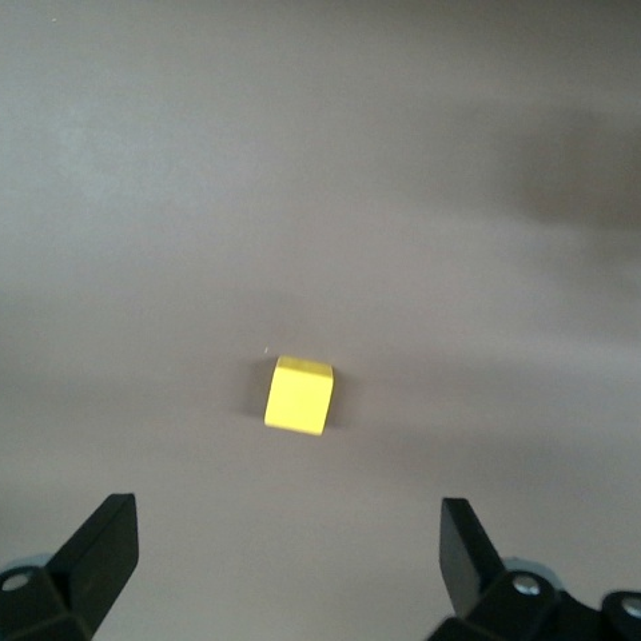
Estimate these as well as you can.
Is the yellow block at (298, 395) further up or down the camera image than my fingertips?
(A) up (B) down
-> A
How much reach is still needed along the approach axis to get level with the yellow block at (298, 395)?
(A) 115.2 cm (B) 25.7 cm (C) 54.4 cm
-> B
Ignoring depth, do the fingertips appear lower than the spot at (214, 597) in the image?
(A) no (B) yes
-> A
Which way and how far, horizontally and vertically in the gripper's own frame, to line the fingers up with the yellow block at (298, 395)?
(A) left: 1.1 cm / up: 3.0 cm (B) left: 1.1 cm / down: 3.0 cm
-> B
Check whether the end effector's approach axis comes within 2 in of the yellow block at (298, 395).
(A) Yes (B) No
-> A
